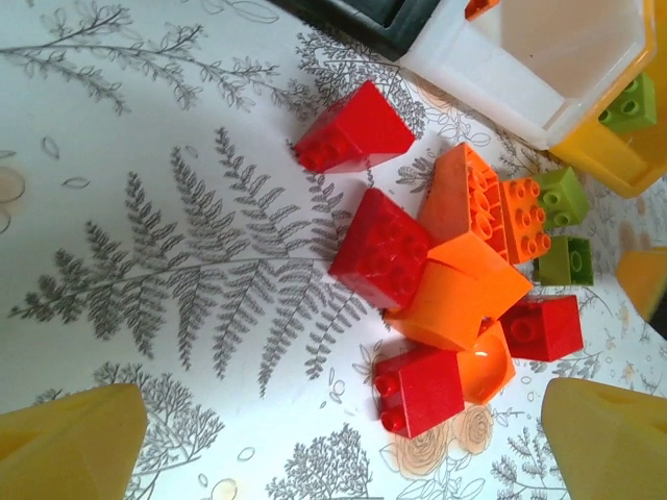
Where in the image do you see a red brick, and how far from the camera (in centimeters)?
[421, 389], 17.9 centimeters

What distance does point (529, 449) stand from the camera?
0.246 metres

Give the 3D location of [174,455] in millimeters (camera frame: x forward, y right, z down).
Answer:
(134, -54, 68)

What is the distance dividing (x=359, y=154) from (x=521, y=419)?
0.640 ft

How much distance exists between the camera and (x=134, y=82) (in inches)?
5.49

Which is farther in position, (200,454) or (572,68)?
(572,68)

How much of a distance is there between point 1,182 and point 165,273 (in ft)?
0.171

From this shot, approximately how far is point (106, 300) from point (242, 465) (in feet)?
0.247

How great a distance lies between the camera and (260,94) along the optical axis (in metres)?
0.167

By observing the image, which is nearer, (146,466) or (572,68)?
(146,466)

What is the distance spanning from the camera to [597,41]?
22.1 centimetres

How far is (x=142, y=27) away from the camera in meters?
0.143

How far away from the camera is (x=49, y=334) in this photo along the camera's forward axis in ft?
0.388

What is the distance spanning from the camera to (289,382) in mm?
160

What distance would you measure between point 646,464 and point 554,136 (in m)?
0.210

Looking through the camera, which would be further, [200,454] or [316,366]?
[316,366]

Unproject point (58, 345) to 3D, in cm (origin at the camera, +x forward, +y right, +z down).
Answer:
(11.9, -8.3, 2.8)

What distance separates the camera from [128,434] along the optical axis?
0.087 m
